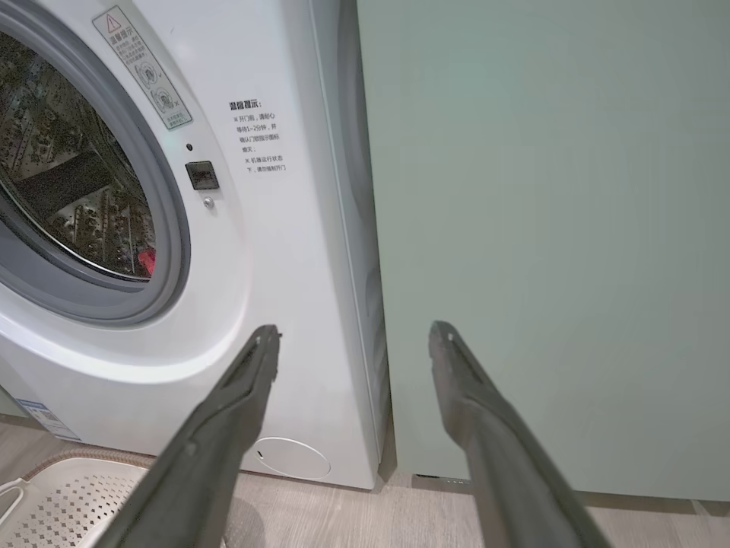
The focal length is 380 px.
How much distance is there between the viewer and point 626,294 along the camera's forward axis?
280 mm

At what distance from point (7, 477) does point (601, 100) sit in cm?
101.1

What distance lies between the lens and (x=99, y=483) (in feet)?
1.638

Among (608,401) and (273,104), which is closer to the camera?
(273,104)

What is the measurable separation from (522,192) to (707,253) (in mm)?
135

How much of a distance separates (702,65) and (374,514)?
0.579 m

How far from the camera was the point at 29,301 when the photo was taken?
426mm

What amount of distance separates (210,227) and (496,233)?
0.768ft

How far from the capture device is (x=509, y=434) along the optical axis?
0.070 metres

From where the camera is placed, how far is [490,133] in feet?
0.752

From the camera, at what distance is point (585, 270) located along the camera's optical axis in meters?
0.274

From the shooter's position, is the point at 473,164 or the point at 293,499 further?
the point at 293,499

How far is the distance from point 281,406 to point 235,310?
0.456 feet

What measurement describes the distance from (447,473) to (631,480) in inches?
8.03

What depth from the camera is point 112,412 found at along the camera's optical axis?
0.523 metres

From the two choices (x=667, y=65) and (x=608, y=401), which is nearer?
(x=667, y=65)

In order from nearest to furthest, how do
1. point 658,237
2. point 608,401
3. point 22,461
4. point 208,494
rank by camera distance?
point 208,494 < point 658,237 < point 608,401 < point 22,461

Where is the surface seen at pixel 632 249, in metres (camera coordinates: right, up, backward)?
(0.184, 0.017, -0.259)

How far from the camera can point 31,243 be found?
452 mm

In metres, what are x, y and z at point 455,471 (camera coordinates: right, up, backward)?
(0.111, -0.245, -0.460)

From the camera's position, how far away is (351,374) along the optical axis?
37.4cm

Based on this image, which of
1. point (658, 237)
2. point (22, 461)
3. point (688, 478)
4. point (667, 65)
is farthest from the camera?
point (22, 461)

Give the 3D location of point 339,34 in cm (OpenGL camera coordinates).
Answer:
(-1.5, 13.9, -21.4)
